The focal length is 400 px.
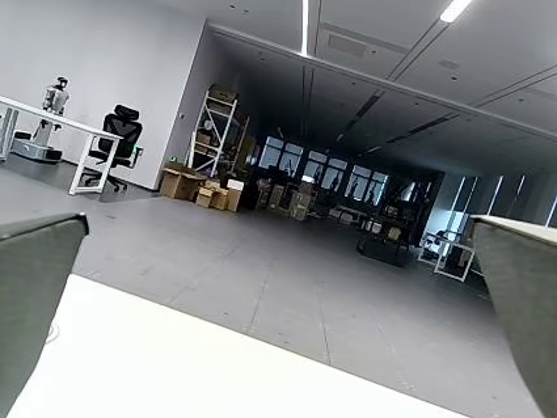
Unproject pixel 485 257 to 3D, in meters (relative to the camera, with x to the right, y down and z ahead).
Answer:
(0.047, 0.011, 0.090)

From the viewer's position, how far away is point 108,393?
29.6 cm

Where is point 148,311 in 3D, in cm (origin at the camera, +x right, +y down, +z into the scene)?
(-14.1, 11.1, 43.5)

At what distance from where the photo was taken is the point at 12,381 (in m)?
0.071

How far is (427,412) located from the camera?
0.415 metres

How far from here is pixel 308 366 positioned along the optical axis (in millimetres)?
437

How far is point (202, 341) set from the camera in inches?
16.19

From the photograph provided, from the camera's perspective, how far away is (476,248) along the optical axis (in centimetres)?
9.5

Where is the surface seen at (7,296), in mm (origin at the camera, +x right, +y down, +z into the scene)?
(-46, 15, 67)

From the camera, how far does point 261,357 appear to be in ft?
1.379

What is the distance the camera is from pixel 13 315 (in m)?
0.070

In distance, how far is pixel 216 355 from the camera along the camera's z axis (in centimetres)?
39.5
